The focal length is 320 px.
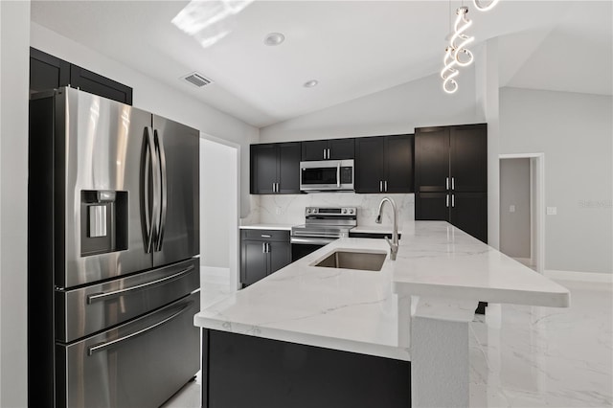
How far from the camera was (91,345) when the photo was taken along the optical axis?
1.57m

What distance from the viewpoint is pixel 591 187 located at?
4902mm

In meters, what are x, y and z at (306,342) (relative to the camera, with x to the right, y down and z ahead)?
(0.00, 0.40, 0.93)

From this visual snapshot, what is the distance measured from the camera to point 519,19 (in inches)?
130

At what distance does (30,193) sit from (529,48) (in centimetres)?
514

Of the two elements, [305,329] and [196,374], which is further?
[196,374]

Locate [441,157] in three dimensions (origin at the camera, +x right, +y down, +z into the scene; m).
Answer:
(1.64, -0.56, 3.88)

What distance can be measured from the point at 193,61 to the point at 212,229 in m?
3.12

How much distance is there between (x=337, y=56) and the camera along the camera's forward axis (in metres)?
3.35

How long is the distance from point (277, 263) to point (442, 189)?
237 cm

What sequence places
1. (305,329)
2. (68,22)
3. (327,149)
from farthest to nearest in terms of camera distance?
(327,149) → (68,22) → (305,329)

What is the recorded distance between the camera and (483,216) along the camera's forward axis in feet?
12.2

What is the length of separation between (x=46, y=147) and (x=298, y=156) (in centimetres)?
341

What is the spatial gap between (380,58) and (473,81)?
152 cm

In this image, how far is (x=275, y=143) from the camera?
4898 mm

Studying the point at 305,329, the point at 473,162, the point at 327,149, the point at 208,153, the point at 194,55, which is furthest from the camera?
the point at 208,153

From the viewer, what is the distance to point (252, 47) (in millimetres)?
2889

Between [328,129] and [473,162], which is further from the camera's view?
[328,129]

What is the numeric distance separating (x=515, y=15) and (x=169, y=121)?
3.48m

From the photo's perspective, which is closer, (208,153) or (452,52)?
(452,52)

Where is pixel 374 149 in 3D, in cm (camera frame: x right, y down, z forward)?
(92, -74, 436)

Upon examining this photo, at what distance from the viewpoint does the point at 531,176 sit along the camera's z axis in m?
5.93

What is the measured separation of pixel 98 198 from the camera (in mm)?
1663
